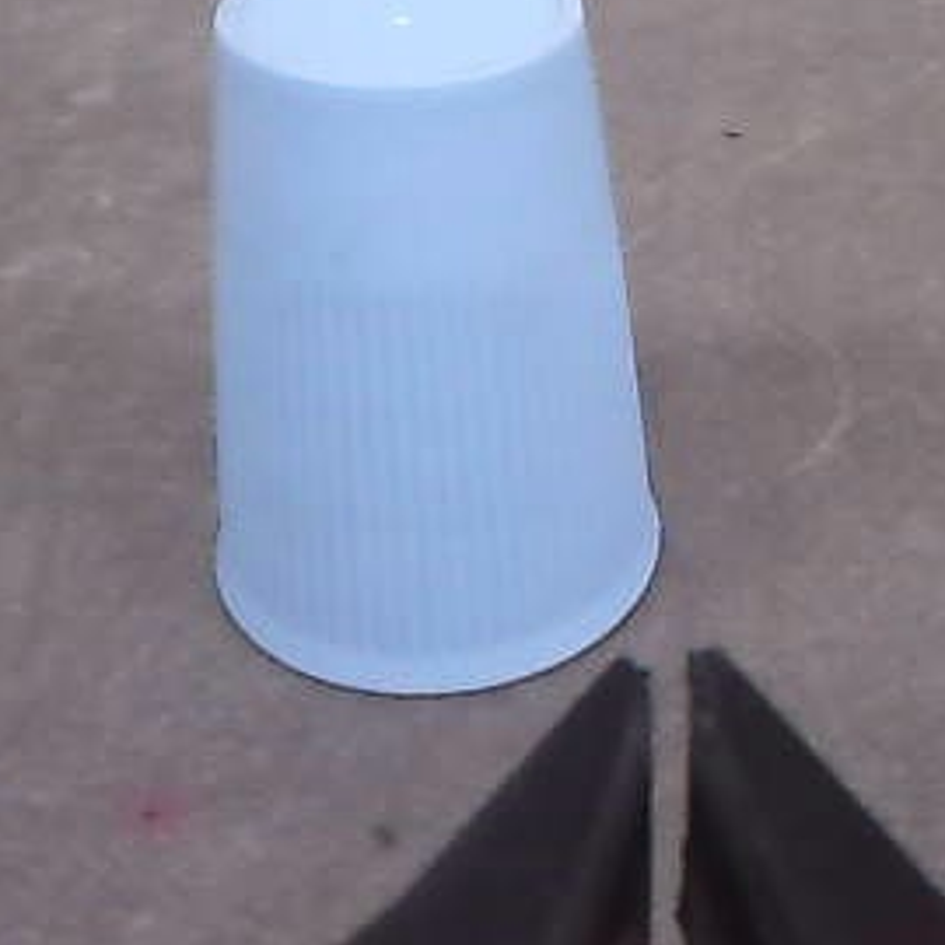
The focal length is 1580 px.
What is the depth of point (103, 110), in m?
0.453
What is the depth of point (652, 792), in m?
0.111
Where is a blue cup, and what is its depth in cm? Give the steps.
Location: (439, 526)
Edges: (215, 321), (627, 315)
Size in pixels = sqrt((627 - 215)^2 + (321 - 315)^2) = 412 px
Actual size: about 6.8 cm
Distance = focal length * actual size / size in pixels = 1580 * 6.8 / 412 = 26.1 cm
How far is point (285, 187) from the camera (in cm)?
23.3
